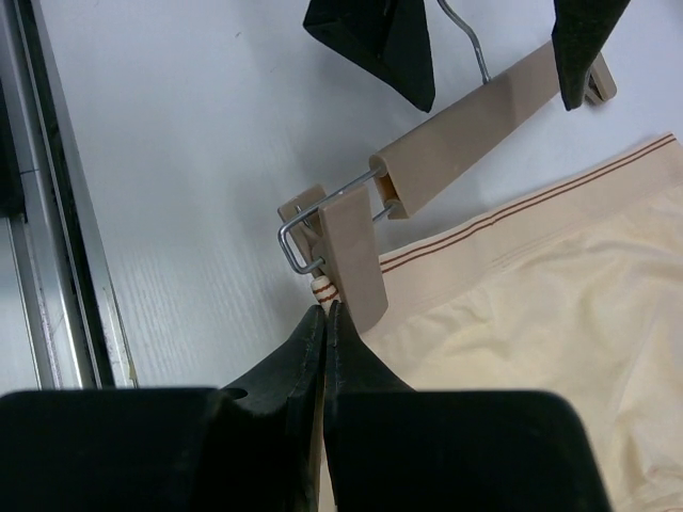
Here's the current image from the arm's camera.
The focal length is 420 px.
pixel (189, 367) distance from viewpoint - 216 mm
pixel (509, 177) depth - 272 mm
pixel (1, 347) depth (from camera) - 203 mm
pixel (252, 203) ↔ pixel (26, 250) distance - 119 mm
